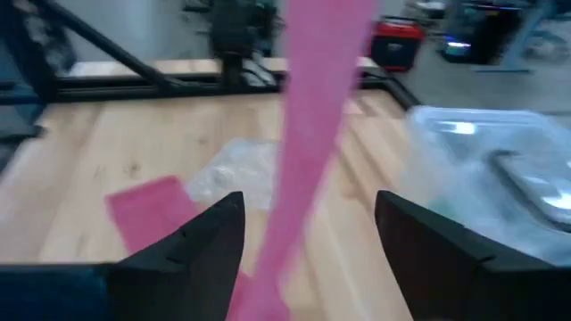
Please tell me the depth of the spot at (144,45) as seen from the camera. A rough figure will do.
In this image, the depth of the spot at (144,45) is roughly 103 inches.
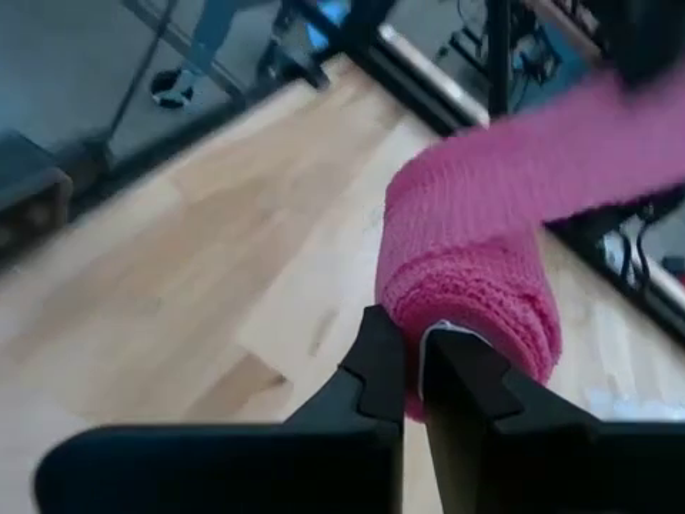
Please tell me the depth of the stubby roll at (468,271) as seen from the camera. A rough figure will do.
In this image, the depth of the stubby roll at (468,271) is roughly 4 inches.
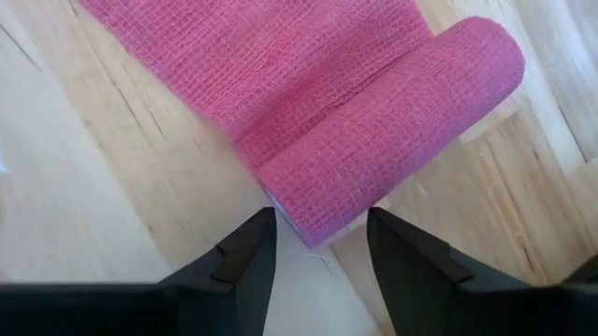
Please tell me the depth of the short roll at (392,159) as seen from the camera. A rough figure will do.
In this image, the depth of the short roll at (392,159) is roughly 4 inches.
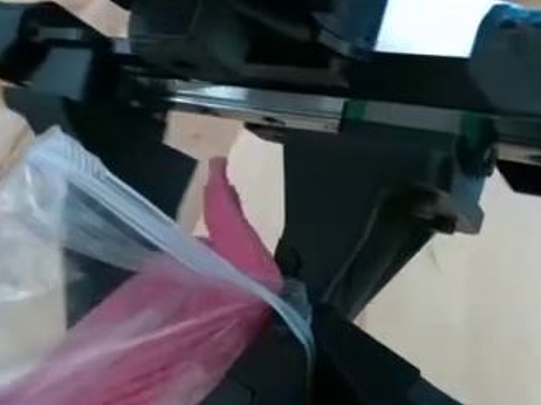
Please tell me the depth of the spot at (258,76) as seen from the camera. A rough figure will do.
In this image, the depth of the spot at (258,76) is roughly 5 inches.
